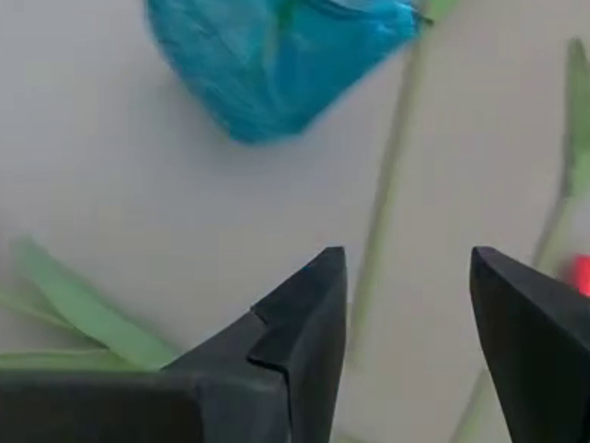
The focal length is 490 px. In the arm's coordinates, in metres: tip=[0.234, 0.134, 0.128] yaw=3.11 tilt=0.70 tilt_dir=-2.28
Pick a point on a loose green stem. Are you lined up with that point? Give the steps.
Loose green stem: at (386, 175)
Going straight down, the gripper lands at: (257, 278)
Gap right in the image ≈ 0.066 m
Gap up in the image ≈ 0.054 m
Image right, in the arm's axes = (cos(yaw), sin(yaw)) = (cos(3.11), sin(3.11)) = (-1.000, 0.032)
Image up, in the arm's axes = (-sin(yaw), cos(yaw)) = (-0.032, -1.000)
Move = gap right · image right + gap up · image up = 0.066 · (-1.000, 0.032) + 0.054 · (-0.032, -1.000) = (-0.068, -0.052) m
Target = tip + move = (0.234, 0.134) + (-0.068, -0.052) = (0.166, 0.082) m
Distance to move = √((-0.068)² + (-0.052)²) = 0.086 m
Lined up (within 0.02 m)? 0.086 ≥ 0.02, so no
